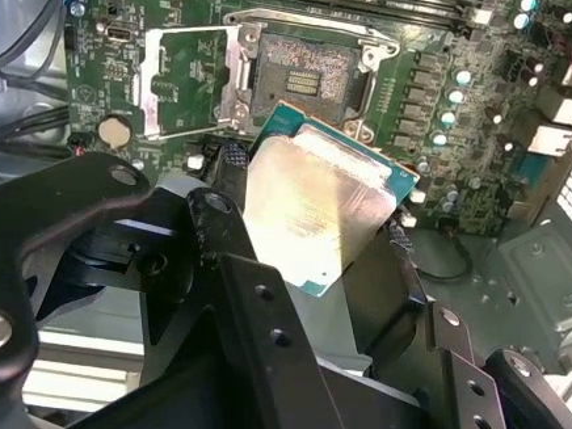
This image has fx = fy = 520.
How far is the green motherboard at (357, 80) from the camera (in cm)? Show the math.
Real size ~ 28.7 cm
Opposite edges: (70, 80), (545, 80)
Apparent size = 545 - 70 = 475 px
Depth = focal length * real size / apparent size = 520 * 28.7 / 475 = 31.4 cm
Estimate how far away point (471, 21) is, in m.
0.28
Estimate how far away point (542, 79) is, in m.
0.31
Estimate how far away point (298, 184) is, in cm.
13.8
